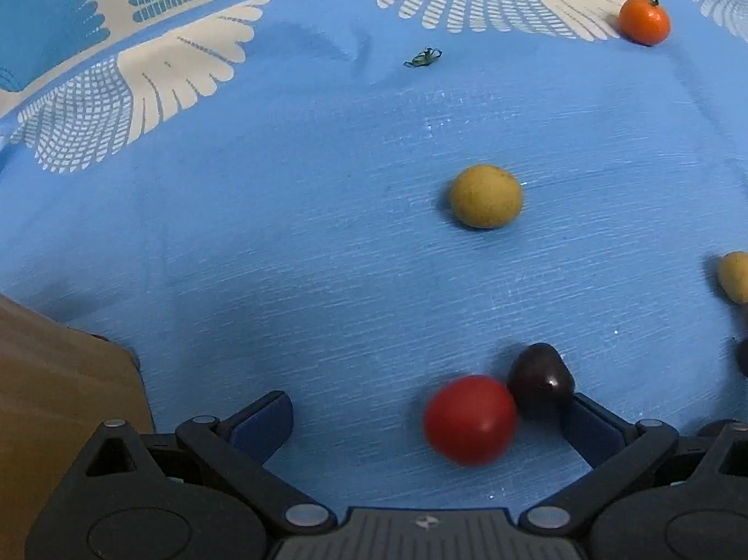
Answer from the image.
- Hey, how wide's the round red fruit near 469,422?
- around 29 millimeters
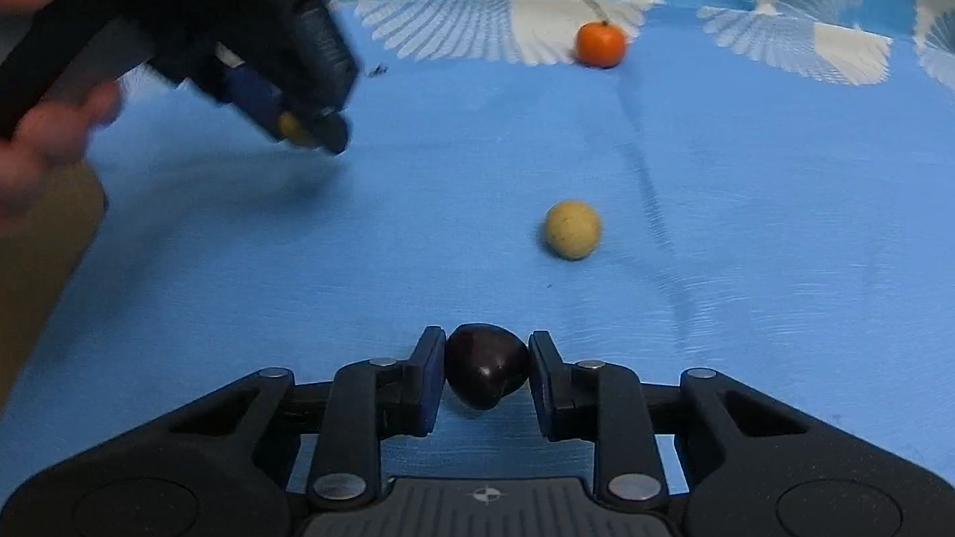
- Hey, how wide's the dark purple fruit?
- around 22 millimeters
